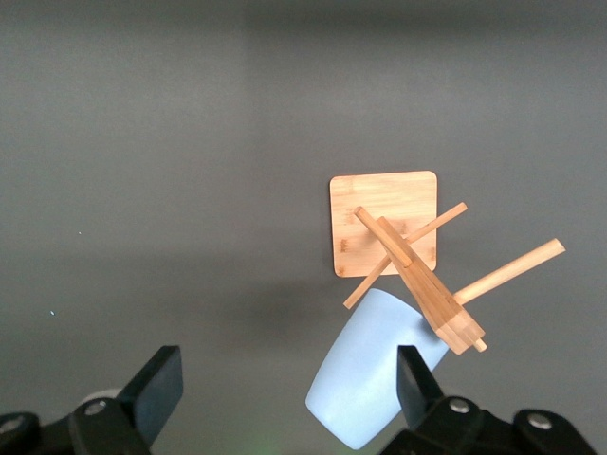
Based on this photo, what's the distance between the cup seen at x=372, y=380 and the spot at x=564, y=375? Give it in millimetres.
Somewhere around 562 mm.

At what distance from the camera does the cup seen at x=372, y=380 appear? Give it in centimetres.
That's 26.6 cm.

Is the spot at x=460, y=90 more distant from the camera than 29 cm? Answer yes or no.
yes

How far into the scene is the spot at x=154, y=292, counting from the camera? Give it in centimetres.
61.5 cm or so.

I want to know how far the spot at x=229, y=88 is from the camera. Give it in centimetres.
Roughly 54.1 cm from the viewpoint.

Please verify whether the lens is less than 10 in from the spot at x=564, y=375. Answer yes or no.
no

